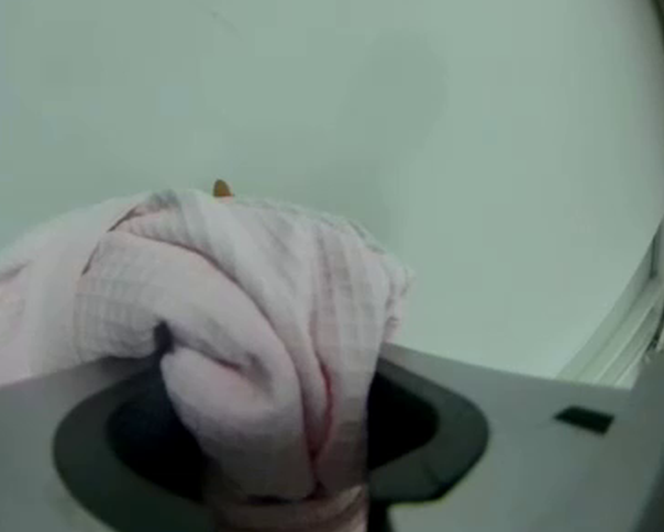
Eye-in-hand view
Is it the case that pixel [367, 114] is closer to the camera than pixel [197, 149]? Answer yes or no.
no

If I'm looking through this camera, how far away is pixel [307, 8], in m?
0.377 meters

Give me the direct distance from pixel [331, 210] to pixel [402, 153]. [m]
0.205 meters

distance pixel [197, 149] and pixel [307, 8]
[m]
0.352 meters

Depth of pixel [496, 127] from the viewer, in m?
0.627 meters

Distance of pixel [402, 153] from the lens, in m?
0.581 meters

